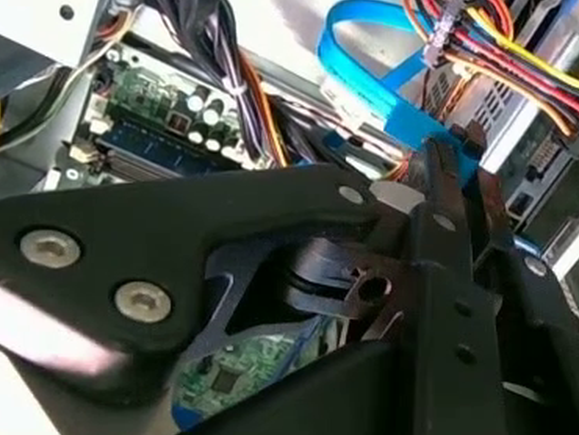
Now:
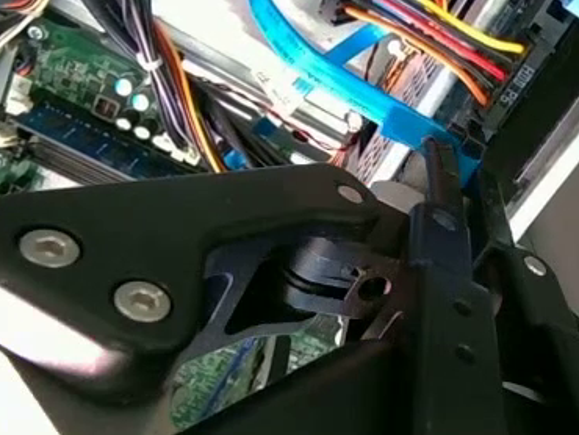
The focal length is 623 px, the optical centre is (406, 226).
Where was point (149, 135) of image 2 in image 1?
[219, 147]
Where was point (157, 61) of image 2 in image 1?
[243, 86]
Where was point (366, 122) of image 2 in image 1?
hidden
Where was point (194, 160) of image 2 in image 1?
[263, 169]
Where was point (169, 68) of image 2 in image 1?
[252, 90]
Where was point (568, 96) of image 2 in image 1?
out of view
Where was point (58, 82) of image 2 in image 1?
[133, 99]
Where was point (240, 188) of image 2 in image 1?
on the gripper
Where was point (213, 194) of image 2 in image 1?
on the gripper
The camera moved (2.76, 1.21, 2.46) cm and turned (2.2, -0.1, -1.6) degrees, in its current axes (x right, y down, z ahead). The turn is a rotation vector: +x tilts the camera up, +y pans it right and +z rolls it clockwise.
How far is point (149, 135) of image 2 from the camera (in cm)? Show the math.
Same point in image 1: (219, 147)
Lens distortion: small
With the camera's turn undone = (219, 147) rotated by (-2.2, 0.1, 1.6) degrees = (223, 166)
Shift in x = 223 - 149 = 74 px
Pixels from centre = 223 - 406 = -183 px
Depth = (focal length · move right - pixels from centre · move ahead) / shift = (623 · 2.76 - (-183) · 2.46) / 74 = (1719.48 - (-450.18)) / 74 = 2169.66 / 74 = 29.3 cm
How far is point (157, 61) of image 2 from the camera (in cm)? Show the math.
Same point in image 1: (243, 86)
Lens distortion: small
With the camera's turn undone = (243, 86) rotated by (-2.2, 0.1, 1.6) degrees = (249, 107)
Shift in x = 249 - 157 = 92 px
Pixels from centre = 249 - 406 = -157 px
Depth = (focal length · move right - pixels from centre · move ahead) / shift = (623 · 2.76 - (-157) · 2.46) / 92 = (1719.48 - (-386.22)) / 92 = 2105.7 / 92 = 22.9 cm
